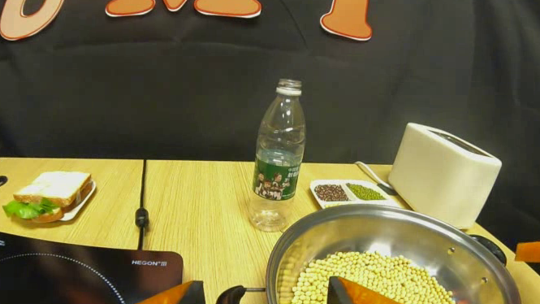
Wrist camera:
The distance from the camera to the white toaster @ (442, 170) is 35.5 centimeters.
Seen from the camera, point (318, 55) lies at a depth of 58.7 centimeters.
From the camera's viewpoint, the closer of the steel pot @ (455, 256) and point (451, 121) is the steel pot @ (455, 256).
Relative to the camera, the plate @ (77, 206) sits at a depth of 29.3 centimeters.
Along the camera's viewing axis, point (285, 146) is 28.0 centimeters out.
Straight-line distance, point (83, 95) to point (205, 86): 29.2 centimeters.
